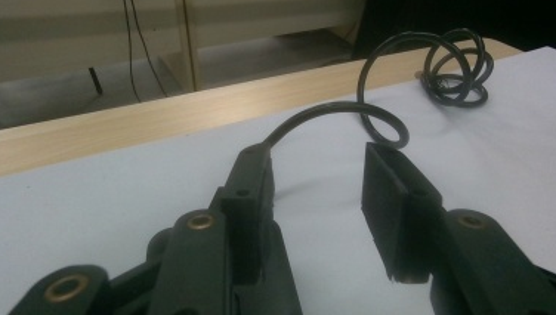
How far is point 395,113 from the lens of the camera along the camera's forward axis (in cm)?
33.3

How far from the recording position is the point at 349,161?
274mm

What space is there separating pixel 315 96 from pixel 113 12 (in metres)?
1.076

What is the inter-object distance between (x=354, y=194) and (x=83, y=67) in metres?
1.283

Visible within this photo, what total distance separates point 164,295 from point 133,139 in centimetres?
28.6

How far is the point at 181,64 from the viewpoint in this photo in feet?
4.712

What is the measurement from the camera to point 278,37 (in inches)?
80.54

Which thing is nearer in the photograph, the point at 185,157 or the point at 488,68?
the point at 185,157

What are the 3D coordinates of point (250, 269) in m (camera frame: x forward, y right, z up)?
(0.079, -0.007, -0.027)

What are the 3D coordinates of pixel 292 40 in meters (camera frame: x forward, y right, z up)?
(2.042, 0.091, 0.751)

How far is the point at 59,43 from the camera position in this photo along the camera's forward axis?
111.3 cm

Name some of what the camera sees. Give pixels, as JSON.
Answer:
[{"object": "loose coil", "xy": [459, 67]}]

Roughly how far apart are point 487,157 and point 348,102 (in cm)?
17.7

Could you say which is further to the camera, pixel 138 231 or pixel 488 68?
pixel 488 68

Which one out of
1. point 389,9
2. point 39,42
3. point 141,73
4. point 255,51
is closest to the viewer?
point 39,42

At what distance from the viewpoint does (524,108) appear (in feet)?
1.181

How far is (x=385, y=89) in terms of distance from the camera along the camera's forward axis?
0.369 m

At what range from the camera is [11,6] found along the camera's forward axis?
0.993 m
